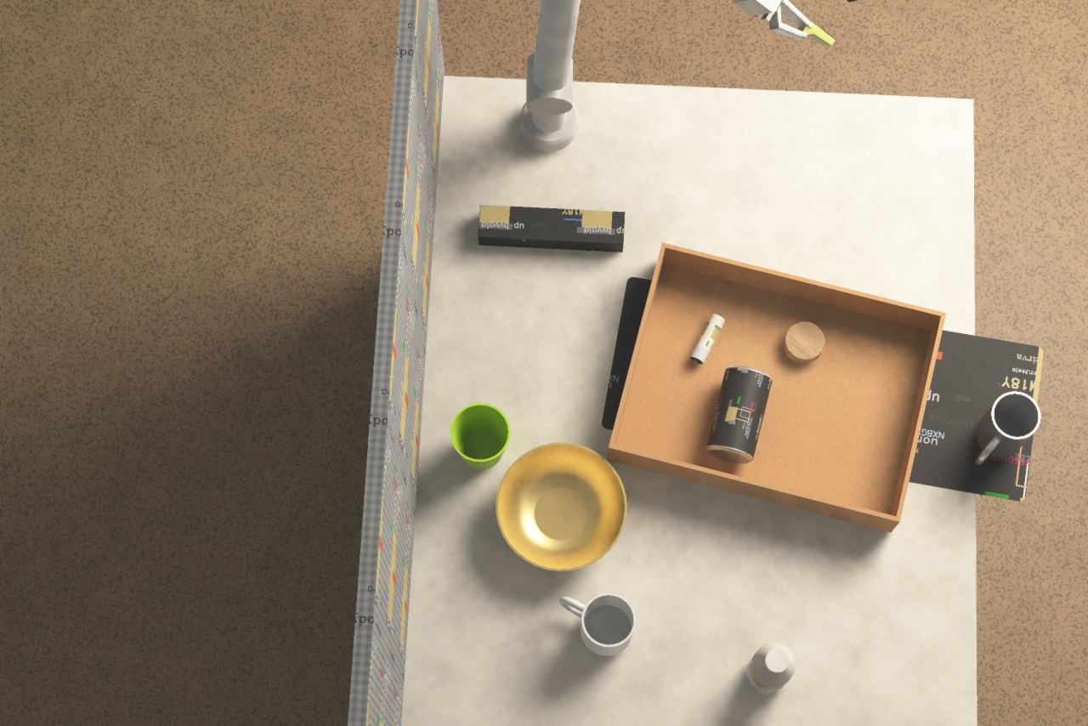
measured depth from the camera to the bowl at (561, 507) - 2.91 m
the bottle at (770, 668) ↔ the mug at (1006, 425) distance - 0.51 m
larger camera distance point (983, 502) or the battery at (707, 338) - point (983, 502)
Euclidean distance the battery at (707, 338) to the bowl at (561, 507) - 0.31 m
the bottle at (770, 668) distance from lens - 2.73 m
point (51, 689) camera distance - 3.61 m
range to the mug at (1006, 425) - 2.94 m
